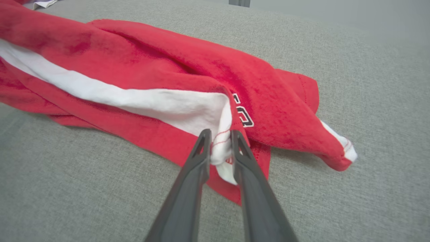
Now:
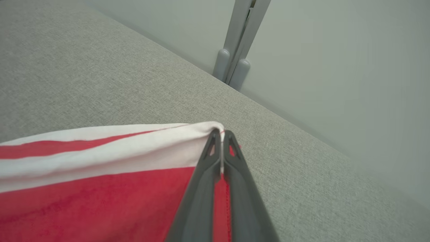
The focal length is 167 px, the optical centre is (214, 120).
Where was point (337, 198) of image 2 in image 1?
[347, 30]
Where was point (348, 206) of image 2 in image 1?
[356, 32]
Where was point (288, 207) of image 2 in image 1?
[313, 34]
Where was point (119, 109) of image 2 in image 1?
[186, 15]
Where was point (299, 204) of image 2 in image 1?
[320, 32]
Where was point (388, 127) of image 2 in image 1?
[387, 20]
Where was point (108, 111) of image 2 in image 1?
[180, 16]
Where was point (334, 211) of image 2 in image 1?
[346, 34]
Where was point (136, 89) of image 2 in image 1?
[191, 7]
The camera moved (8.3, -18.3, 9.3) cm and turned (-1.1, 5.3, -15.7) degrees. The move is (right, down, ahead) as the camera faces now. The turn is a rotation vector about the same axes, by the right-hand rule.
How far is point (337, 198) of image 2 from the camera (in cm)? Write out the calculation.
Same point in image 1: (347, 30)
Lens distortion: small
With the camera's turn undone = (347, 30) rotated by (1.1, -5.3, 15.7) degrees = (342, 67)
Shift in y = 67 - 198 = -131 px
Pixels from centre = 67 - 120 = -53 px
Depth = (focal length · move down - pixels from centre · move ahead) / shift = (167 · (-18.3) - (-53) · 9.3) / (-131) = (-3056.1 - (-492.9)) / (-131) = -2563.2 / (-131) = 19.6 cm
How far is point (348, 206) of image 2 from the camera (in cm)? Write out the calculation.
Same point in image 1: (356, 32)
Lens distortion: too large to triangulate
Estimated depth ≈ 18.7 cm
